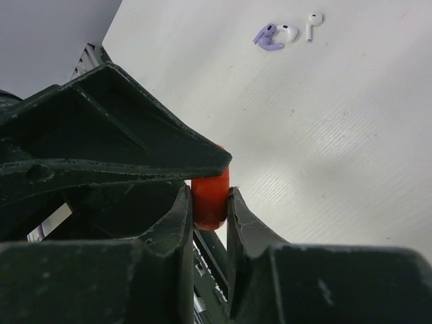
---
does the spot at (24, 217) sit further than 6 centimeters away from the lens yes
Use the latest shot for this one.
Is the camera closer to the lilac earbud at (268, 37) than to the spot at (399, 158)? no
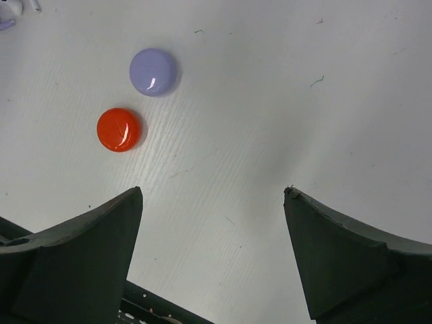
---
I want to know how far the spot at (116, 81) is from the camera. Approximately 29.8 centimeters.
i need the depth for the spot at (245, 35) The spot at (245, 35) sits about 27.5 centimeters away.
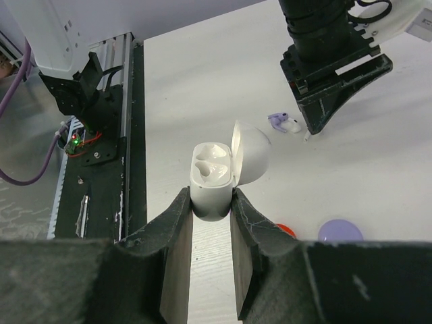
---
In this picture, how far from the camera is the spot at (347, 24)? Somewhere near 25.4 centimeters.
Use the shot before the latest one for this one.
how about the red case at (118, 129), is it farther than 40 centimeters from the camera no
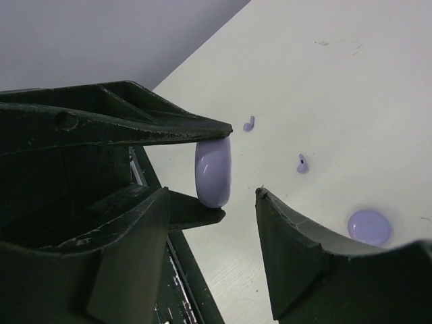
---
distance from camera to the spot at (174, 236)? Roughly 49.5 centimeters.
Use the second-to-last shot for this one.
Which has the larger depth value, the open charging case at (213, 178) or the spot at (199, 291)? The spot at (199, 291), by depth.
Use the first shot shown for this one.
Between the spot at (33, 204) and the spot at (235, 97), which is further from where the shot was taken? Looks like the spot at (235, 97).
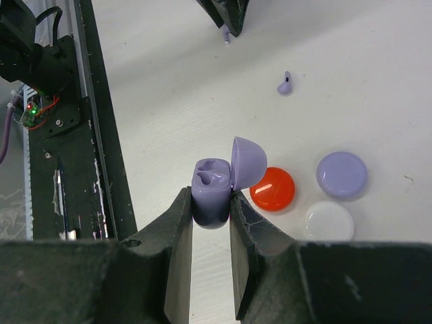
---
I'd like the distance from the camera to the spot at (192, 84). Roughly 37.7 centimeters from the viewpoint.
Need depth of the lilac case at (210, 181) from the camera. Close to 13.5 centimeters.
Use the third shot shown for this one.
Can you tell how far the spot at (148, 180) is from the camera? Depth: 42.9 centimeters.
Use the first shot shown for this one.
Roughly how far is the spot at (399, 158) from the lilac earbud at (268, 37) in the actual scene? Estimated: 20.7 centimeters.
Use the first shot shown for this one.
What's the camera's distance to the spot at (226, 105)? About 37.5 centimeters.
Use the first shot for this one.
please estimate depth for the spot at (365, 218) Close to 26.3 centimeters.
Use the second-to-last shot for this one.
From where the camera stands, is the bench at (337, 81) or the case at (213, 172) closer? The case, I think.
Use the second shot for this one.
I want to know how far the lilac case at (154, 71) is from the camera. Close to 27.8 centimeters.
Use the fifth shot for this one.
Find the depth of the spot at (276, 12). Roughly 37.4 centimeters from the viewpoint.
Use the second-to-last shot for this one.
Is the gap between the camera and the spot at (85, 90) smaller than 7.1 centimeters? no
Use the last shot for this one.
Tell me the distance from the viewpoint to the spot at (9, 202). The camera is 39.7 centimeters from the spot at (9, 202).
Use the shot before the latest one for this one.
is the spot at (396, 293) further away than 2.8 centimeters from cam yes
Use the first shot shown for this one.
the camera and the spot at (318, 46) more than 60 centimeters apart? no
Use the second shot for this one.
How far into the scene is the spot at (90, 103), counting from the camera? Roughly 30.5 centimeters from the viewpoint.
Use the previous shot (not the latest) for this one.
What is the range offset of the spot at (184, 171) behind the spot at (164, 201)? 41.2 centimeters farther.
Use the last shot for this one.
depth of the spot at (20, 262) The camera is 3.3 centimeters from the spot at (20, 262).
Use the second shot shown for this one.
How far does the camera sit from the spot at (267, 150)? 28.7 centimeters, roughly.
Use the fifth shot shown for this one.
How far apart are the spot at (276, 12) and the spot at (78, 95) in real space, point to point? Around 32.9 centimeters.
